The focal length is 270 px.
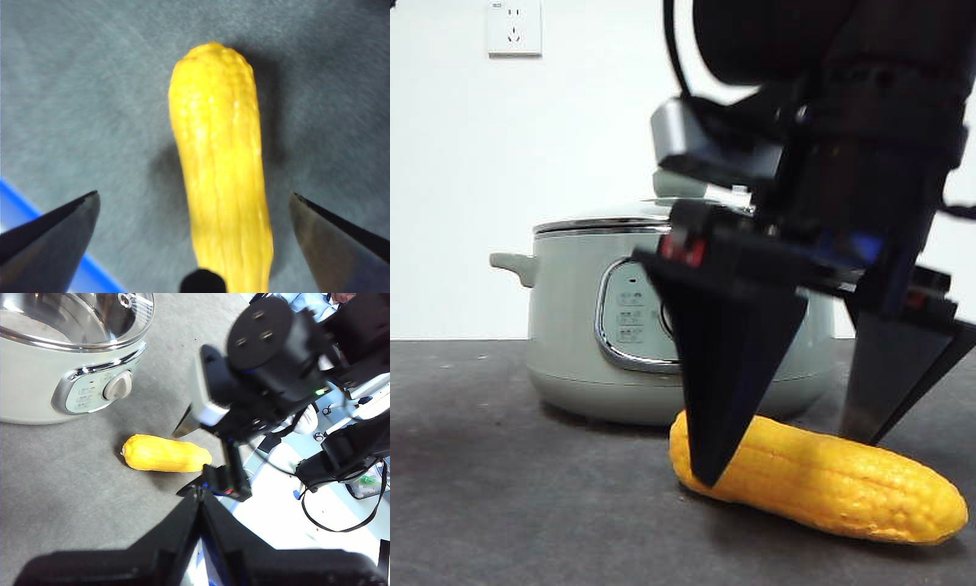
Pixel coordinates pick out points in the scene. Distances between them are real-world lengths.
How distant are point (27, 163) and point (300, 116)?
0.166m

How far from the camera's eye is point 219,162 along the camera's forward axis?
0.381ft

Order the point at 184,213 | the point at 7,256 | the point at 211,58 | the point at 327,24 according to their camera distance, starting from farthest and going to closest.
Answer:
the point at 184,213, the point at 327,24, the point at 211,58, the point at 7,256

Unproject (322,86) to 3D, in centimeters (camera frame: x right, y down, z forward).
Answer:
(6.5, -3.1, 14.6)

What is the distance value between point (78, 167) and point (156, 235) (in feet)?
0.208

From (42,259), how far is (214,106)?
8.0cm

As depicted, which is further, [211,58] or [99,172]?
[99,172]

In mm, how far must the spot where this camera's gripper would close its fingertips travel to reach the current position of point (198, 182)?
14

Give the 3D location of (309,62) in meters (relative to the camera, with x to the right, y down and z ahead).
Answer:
(0.058, -0.044, 0.145)

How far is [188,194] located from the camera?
0.127 meters

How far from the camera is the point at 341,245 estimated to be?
9.6 cm

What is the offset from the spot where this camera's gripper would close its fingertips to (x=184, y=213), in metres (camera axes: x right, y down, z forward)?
(-0.010, 0.011, 0.042)

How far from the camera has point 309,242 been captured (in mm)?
115

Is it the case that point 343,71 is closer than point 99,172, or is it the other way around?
point 343,71

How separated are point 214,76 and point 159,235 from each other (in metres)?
0.105

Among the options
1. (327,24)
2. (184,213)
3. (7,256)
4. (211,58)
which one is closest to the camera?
(7,256)

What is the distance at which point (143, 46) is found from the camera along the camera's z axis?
154mm

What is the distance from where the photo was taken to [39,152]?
0.170 m

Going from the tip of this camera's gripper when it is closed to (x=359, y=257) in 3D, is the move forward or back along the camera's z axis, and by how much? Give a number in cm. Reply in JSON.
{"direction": "back", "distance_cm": 3.6}

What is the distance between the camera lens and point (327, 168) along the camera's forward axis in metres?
0.151

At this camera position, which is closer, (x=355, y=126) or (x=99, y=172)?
(x=355, y=126)

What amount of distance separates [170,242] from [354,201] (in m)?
0.108

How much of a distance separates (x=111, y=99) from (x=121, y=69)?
1.9 cm

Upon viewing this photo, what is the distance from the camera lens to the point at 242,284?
0.121m

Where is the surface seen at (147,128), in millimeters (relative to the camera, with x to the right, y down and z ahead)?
(-30, -10, 160)

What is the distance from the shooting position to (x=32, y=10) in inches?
6.23

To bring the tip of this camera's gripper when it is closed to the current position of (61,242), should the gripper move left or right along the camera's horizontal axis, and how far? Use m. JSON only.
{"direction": "left", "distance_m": 0.049}
